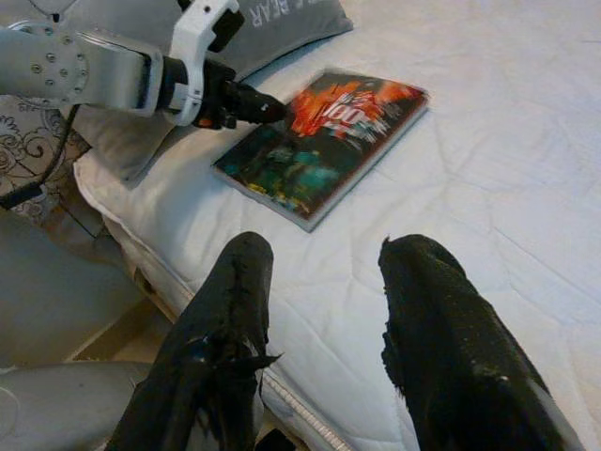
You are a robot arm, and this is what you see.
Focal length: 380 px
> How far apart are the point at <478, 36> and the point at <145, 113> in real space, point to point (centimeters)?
41.5 centimeters
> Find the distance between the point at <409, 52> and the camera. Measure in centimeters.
48.6 centimeters
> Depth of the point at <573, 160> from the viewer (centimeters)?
31.6 centimeters
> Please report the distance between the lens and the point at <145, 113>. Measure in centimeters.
31.4 centimeters
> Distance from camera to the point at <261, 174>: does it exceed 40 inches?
no
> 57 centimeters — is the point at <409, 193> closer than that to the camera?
yes
